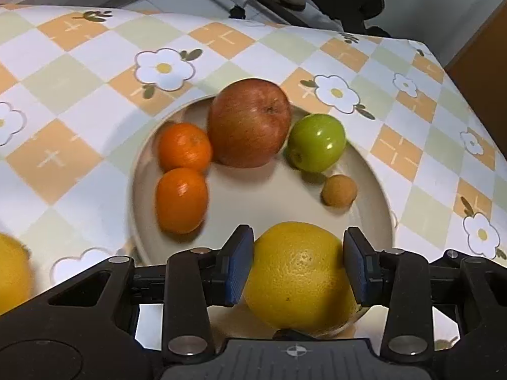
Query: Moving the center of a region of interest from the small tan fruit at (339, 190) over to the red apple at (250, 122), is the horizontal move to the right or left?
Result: Left
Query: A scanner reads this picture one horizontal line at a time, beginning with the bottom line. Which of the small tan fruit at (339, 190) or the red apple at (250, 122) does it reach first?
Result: The small tan fruit
